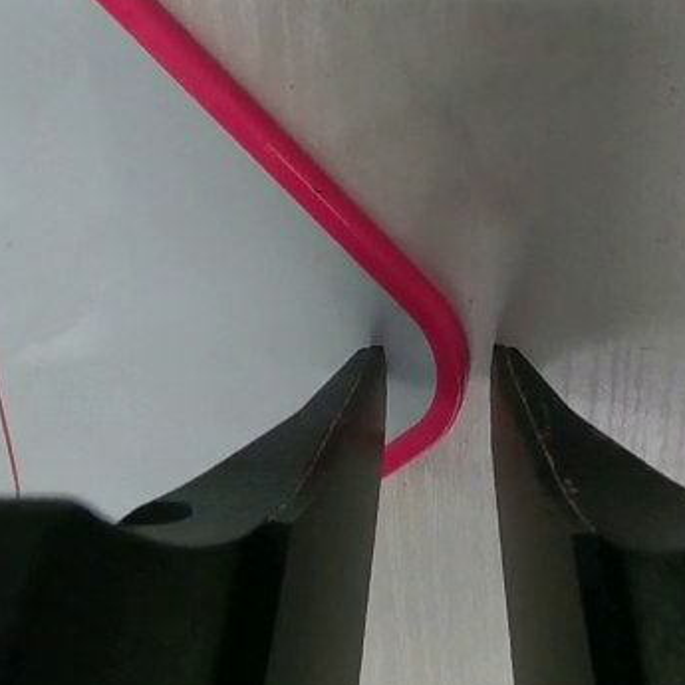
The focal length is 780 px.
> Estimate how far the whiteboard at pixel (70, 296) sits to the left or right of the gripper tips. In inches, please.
left by 3.1 inches
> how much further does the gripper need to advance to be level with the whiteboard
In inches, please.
0.9 inches
